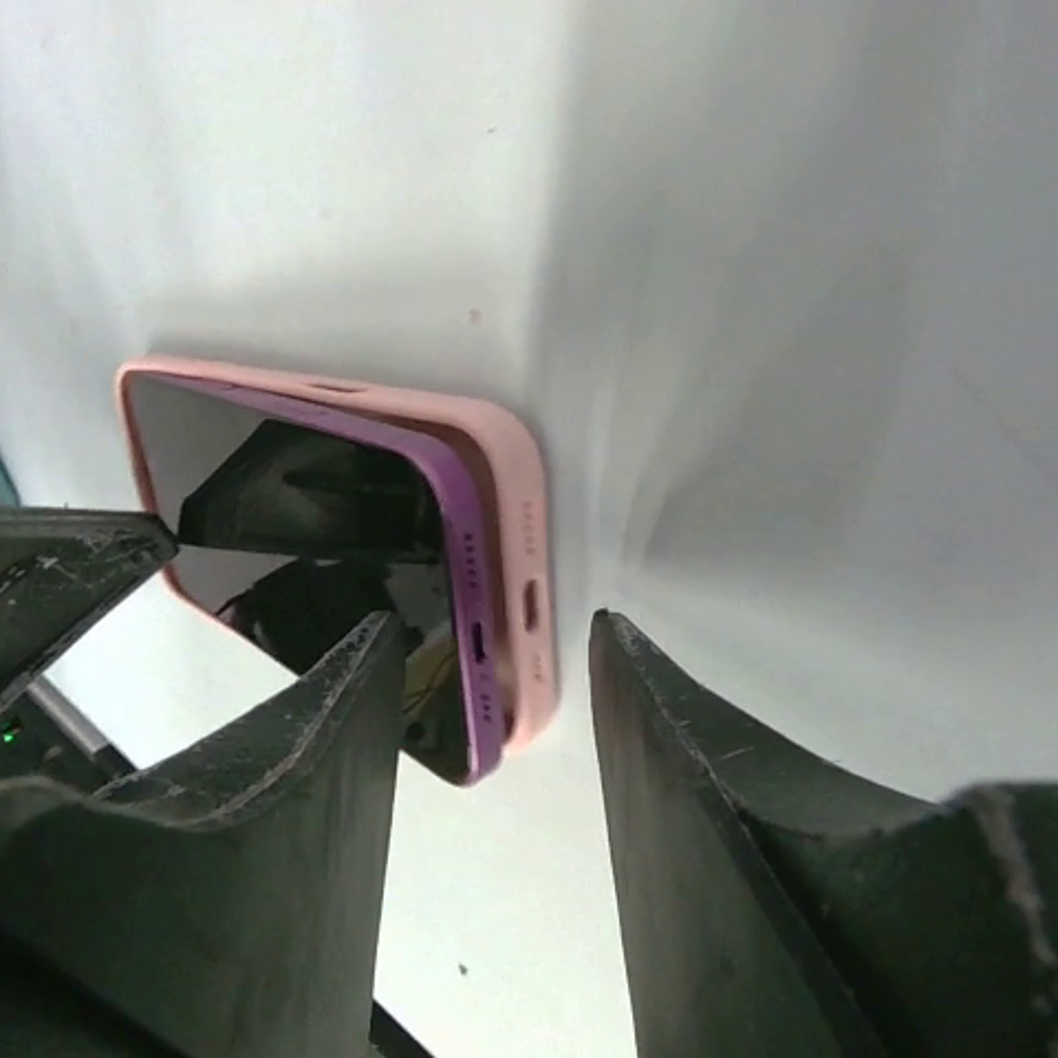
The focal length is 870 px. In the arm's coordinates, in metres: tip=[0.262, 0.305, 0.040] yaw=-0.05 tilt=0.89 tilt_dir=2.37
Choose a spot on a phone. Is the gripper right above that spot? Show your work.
Phone: pixel (340, 474)
Where the gripper would land: (589, 573)
Gap right in the picture ≈ -0.051 m
Gap up in the picture ≈ 0.014 m
Picture right, in the arm's axes = (cos(yaw), sin(yaw)) = (cos(-0.05), sin(-0.05)) = (0.999, -0.050)
Picture up, in the arm's axes = (-sin(yaw), cos(yaw)) = (0.050, 0.999)
Move = gap right × picture right + gap up × picture up = -0.051 × (0.999, -0.050) + 0.014 × (0.050, 0.999) = (-0.050, 0.017) m
Goal = tip + move = (0.262, 0.305) + (-0.050, 0.017) = (0.212, 0.322) m
Distance to move = √((-0.050)² + 0.017²) = 0.053 m
Lined up (within 0.02 m)? 0.053 ≥ 0.02, so no
